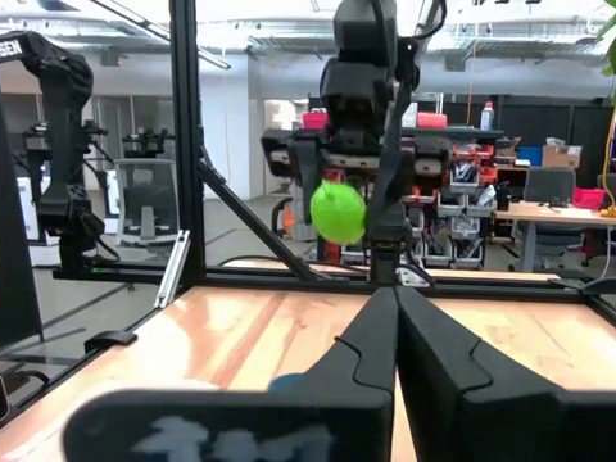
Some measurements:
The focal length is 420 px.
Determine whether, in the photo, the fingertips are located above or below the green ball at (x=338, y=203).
below
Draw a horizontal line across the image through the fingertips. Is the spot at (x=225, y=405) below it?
yes
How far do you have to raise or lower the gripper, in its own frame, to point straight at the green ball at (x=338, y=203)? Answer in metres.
down 0.042 m
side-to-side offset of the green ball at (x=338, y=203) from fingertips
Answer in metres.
left 0.023 m
